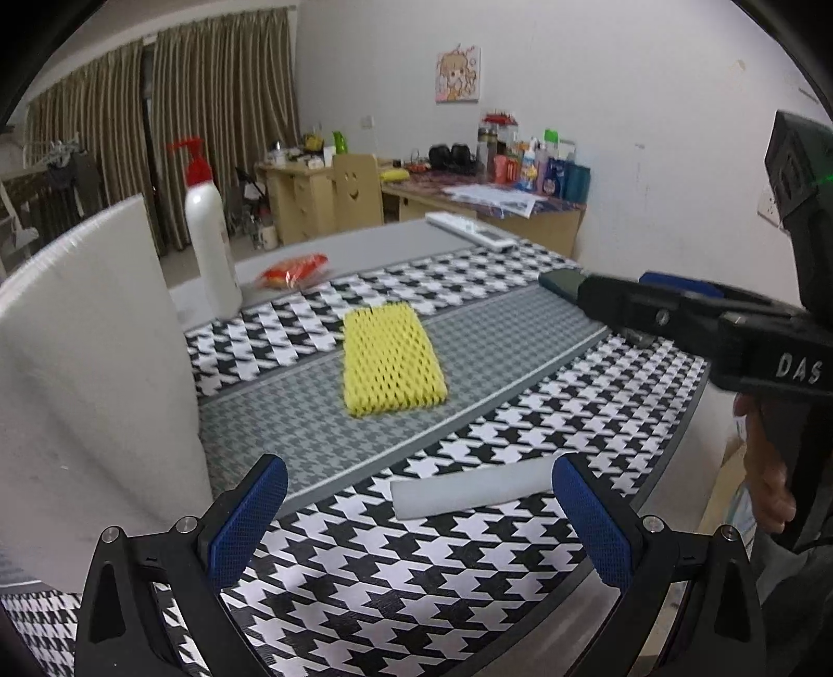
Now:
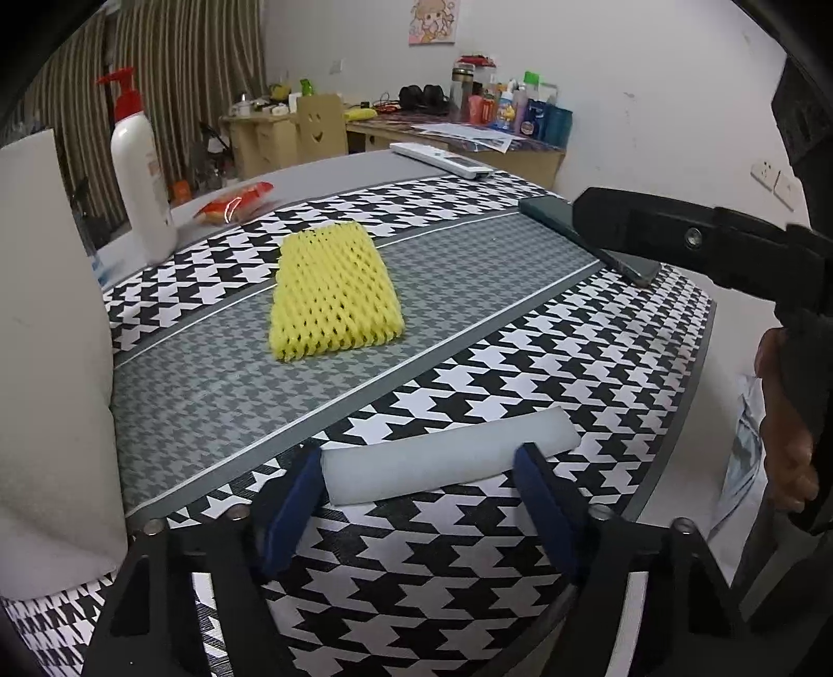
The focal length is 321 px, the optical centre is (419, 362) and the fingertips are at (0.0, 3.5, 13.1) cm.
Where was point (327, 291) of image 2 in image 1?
[387, 363]
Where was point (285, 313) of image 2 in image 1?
[356, 379]
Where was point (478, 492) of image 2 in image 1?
[499, 512]
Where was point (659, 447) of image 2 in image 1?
[643, 482]
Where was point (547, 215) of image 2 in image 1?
[562, 289]
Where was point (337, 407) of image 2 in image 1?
[398, 451]
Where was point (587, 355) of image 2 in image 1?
[587, 412]
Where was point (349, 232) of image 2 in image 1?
[399, 311]
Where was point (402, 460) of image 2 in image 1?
[447, 489]
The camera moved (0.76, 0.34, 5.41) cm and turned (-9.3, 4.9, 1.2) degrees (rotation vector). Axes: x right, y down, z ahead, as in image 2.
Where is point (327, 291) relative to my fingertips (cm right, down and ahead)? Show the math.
Match in image 1: (387, 363)
Lens distortion: too large to triangulate
Depth ≈ 15.9 cm
Right of the camera ≈ -4.8 cm
Down from the camera ≈ -3.7 cm
From the fingertips = (right, down, depth) - fingertips = (-4.8, -3.7, 15.9) - (0.0, 3.5, 13.1) = (-4.8, -7.2, 2.8) cm
Between the fingers? no
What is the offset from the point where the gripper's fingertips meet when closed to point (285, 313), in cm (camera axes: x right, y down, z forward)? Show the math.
Match in image 1: (356, 379)
Lens distortion: too large to triangulate
Depth ≈ 14.7 cm
Right of the camera ≈ -6.6 cm
Down from the camera ≈ -2.4 cm
From the fingertips = (right, down, depth) - fingertips = (-6.6, -2.4, 14.7) - (0.0, 3.5, 13.1) = (-6.6, -5.9, 1.6) cm
Between the fingers? no
